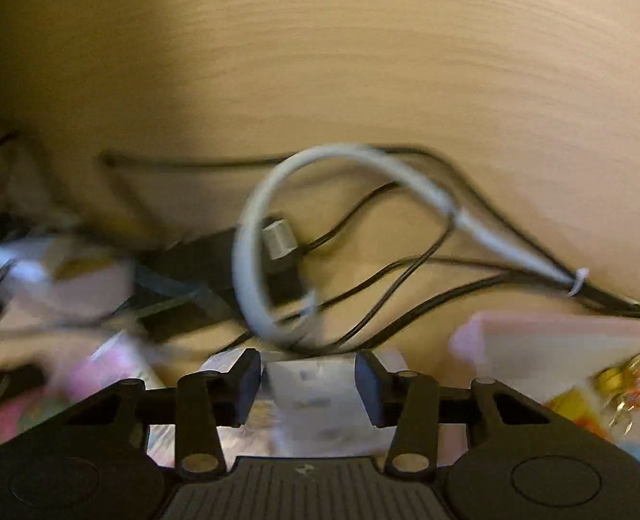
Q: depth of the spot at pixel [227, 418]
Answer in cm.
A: 8.9
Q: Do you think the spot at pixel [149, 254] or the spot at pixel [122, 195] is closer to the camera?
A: spot at pixel [149, 254]
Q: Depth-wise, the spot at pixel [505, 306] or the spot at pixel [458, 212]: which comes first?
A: spot at pixel [458, 212]
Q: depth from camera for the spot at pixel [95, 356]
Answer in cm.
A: 17.9
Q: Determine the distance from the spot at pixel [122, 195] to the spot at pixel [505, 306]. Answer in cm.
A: 29.5
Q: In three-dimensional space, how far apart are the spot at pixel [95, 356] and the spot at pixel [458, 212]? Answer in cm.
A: 22.4
